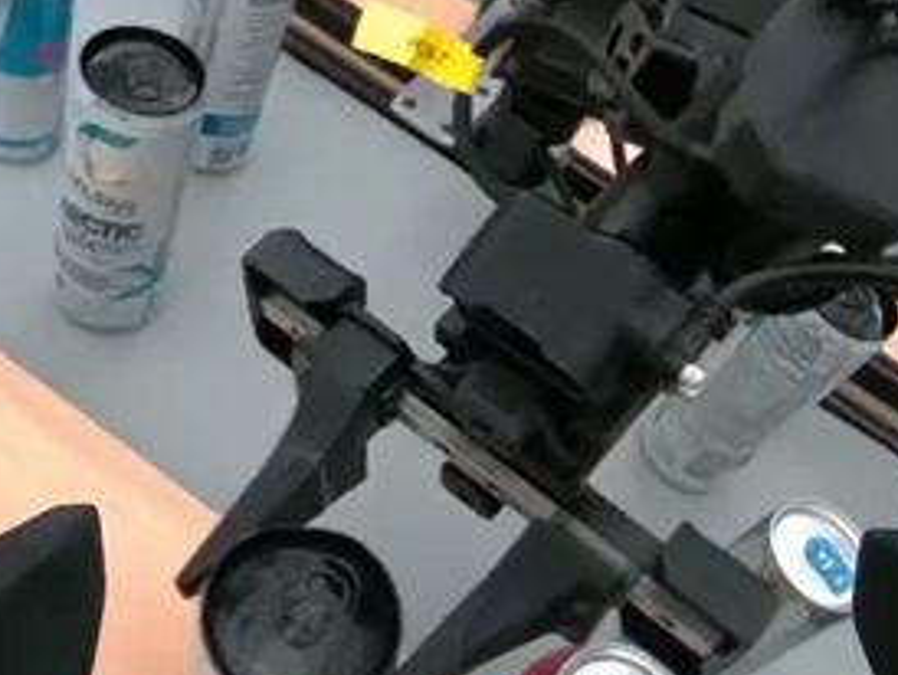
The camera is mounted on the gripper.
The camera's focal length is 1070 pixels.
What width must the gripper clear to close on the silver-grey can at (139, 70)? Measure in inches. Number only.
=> 2.0
